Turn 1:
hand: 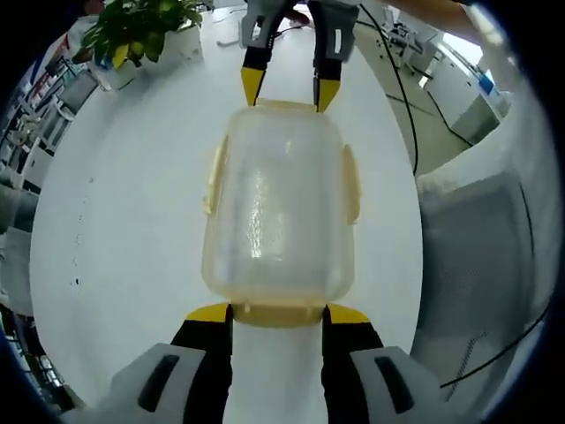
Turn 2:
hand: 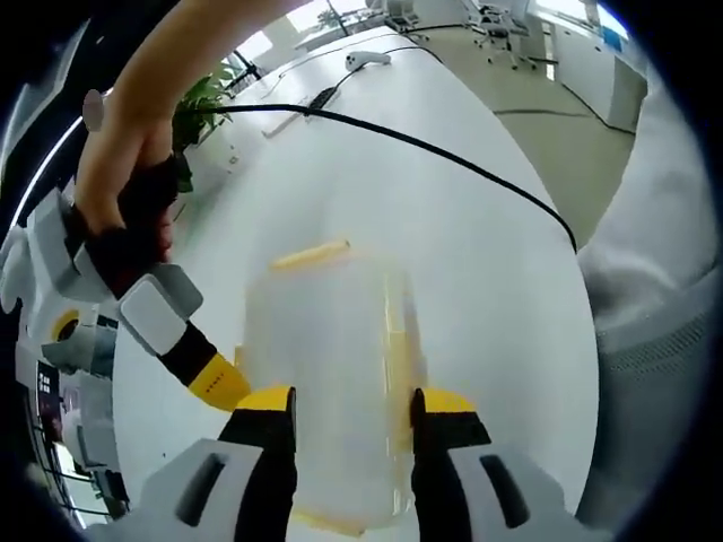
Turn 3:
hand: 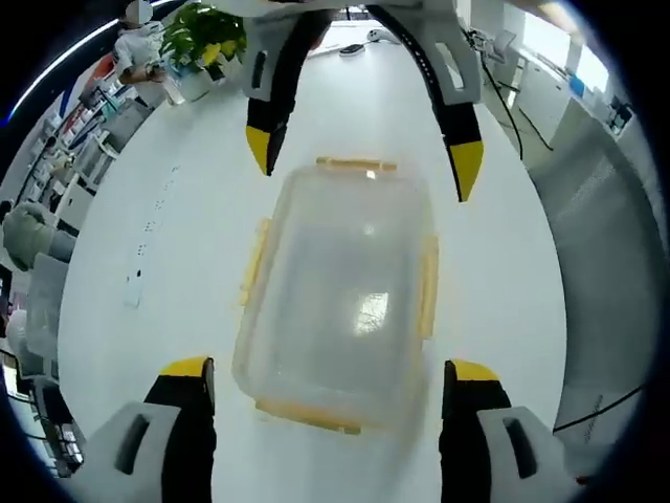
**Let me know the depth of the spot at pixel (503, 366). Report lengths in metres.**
0.146 meters

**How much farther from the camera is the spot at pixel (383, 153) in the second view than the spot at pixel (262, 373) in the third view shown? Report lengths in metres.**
0.097 meters

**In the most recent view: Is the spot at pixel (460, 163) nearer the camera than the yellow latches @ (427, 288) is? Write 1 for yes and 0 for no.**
1

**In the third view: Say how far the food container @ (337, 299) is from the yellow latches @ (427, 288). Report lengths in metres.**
0.082 meters

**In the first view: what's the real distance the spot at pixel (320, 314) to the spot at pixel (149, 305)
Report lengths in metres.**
0.224 meters

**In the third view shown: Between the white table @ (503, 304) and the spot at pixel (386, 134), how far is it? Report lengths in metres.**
0.255 meters

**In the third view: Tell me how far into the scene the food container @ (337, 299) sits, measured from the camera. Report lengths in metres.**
0.195 meters

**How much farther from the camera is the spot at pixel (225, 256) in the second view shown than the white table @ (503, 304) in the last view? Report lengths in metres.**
0.158 meters

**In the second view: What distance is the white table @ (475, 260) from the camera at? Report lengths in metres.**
0.183 meters

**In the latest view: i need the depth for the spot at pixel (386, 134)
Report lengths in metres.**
0.266 meters

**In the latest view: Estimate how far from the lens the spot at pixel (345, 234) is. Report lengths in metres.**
0.217 meters

